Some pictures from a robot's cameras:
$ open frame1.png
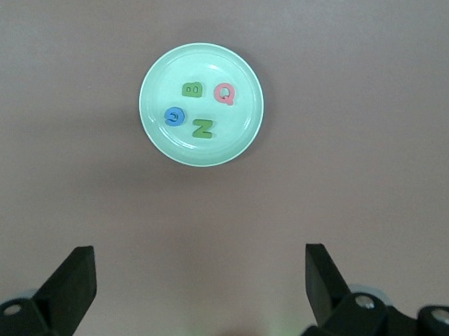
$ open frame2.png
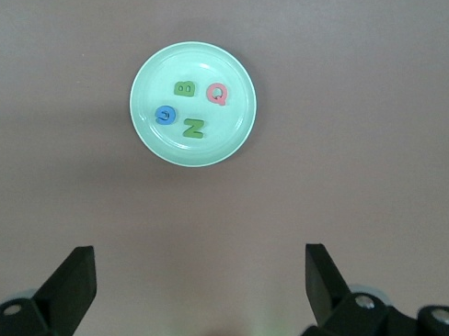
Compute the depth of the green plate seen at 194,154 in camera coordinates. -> 58.4 centimetres
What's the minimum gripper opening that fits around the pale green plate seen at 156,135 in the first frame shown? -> 19.8 centimetres
